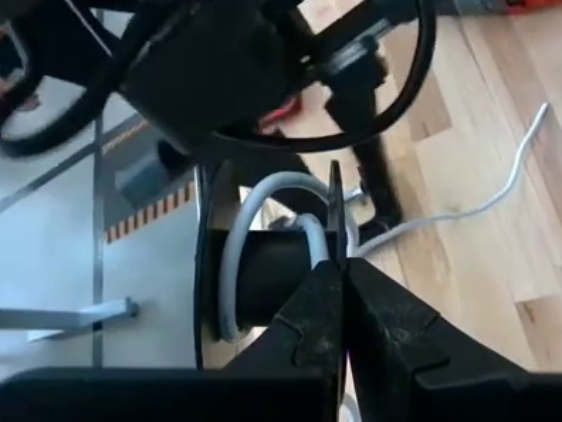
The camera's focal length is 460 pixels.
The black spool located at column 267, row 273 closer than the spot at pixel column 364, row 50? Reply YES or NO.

YES

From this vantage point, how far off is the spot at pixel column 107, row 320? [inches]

84.5 inches

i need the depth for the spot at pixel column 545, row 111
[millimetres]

406 millimetres

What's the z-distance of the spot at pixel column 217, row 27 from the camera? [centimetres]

13.2 centimetres

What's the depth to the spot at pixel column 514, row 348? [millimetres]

383 millimetres

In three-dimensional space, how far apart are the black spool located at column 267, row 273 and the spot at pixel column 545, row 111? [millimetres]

392 millimetres

